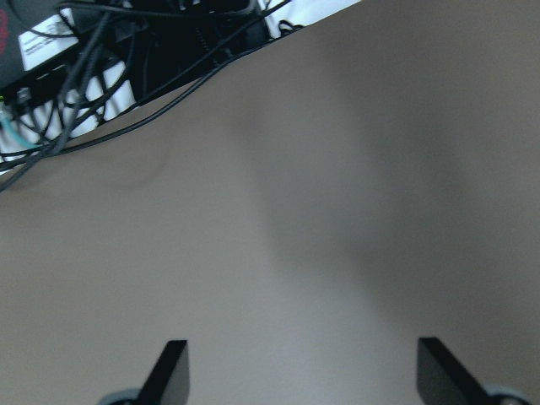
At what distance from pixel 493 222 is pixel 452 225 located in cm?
2.8

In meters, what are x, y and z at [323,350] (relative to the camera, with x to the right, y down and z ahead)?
(0.041, 0.112, 0.303)

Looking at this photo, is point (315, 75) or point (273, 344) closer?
point (273, 344)

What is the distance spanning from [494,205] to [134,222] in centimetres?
30.7

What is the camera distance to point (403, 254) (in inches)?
11.91

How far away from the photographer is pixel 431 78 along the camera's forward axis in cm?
33.3

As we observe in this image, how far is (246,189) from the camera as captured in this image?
34.5 cm

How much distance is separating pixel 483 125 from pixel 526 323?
0.492 ft

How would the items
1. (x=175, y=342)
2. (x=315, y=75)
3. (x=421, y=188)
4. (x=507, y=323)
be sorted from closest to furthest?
(x=175, y=342) → (x=507, y=323) → (x=421, y=188) → (x=315, y=75)

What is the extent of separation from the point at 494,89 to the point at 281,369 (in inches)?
11.03

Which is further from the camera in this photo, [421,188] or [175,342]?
[421,188]

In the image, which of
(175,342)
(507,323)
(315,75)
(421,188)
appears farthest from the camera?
(315,75)

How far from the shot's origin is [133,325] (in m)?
0.356

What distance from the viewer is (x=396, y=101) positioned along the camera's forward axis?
0.337 metres

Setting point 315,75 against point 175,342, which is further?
point 315,75

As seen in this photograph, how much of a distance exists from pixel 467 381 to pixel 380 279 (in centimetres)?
20.1

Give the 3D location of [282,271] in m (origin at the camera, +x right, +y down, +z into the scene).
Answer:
(0.010, 0.055, 0.324)

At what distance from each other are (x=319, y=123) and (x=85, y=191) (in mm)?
242

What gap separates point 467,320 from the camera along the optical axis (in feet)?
0.912

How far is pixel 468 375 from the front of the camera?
10.6 centimetres

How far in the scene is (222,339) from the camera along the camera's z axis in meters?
0.328

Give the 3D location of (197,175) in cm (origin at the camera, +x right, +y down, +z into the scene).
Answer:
(-6.7, -2.6, 36.1)

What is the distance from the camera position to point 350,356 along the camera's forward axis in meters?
0.296
